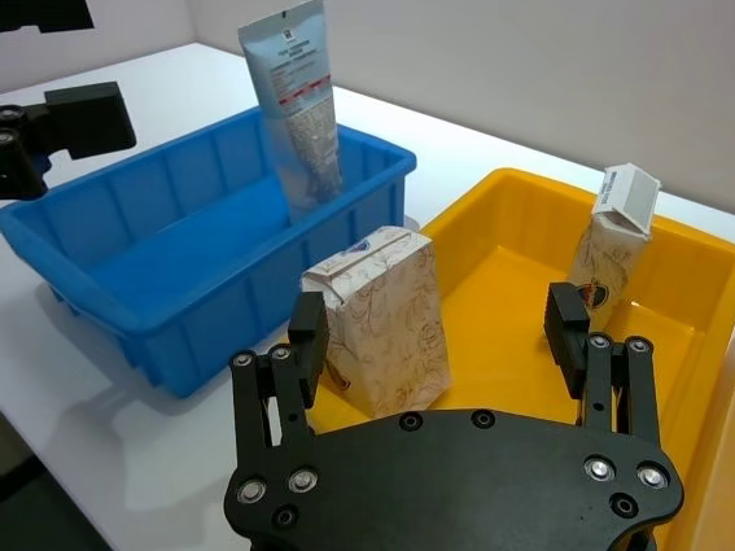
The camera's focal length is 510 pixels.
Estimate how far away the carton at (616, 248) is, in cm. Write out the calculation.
Real size ≈ 3.0 cm
Edge pixels: (583, 236), (637, 256)
Apparent size = sqrt((637 - 583)^2 + (256 - 236)^2) = 58 px
Depth = focal length * real size / apparent size = 510 * 3.0 / 58 = 26.4 cm
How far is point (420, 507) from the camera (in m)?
0.098
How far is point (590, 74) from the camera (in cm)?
43.3
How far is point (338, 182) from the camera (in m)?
0.388
